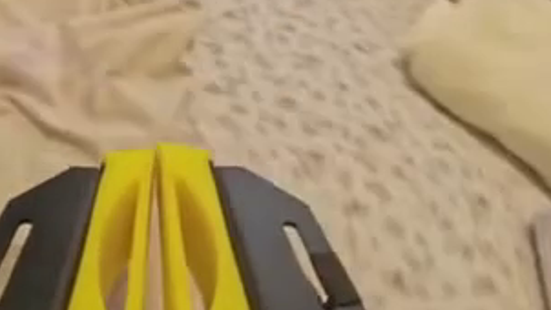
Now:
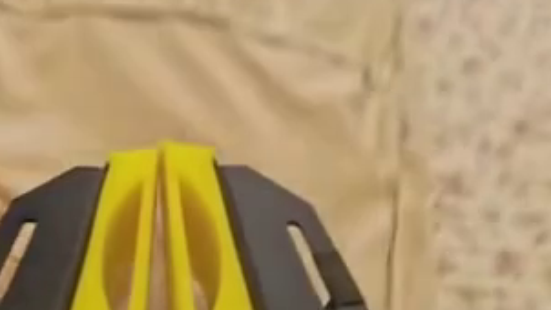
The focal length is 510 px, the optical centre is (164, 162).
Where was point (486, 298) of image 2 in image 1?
out of view
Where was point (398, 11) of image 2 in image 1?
[293, 140]
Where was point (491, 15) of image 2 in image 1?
[387, 154]
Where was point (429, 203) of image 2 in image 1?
out of view
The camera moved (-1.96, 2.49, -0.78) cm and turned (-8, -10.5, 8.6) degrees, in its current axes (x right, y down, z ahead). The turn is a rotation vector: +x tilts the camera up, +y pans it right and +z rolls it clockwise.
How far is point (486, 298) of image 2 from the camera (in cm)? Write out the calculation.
Match in image 1: out of view, so can't triangulate
Depth by eye ≈ 20.0 cm
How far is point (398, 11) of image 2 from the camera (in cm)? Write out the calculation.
Match in image 1: (293, 140)
Lens distortion: too large to triangulate
Depth by eye ≈ 31.8 cm
